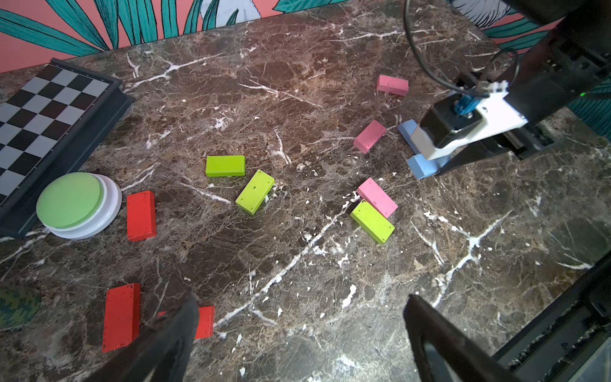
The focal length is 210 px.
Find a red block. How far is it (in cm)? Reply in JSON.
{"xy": [141, 202], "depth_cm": 29.9}
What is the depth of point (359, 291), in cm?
29.2
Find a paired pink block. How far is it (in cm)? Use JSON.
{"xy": [370, 191], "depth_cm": 33.6}
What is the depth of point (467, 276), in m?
0.31
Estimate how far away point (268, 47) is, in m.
0.47
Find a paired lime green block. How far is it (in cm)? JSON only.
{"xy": [370, 219], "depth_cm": 31.7}
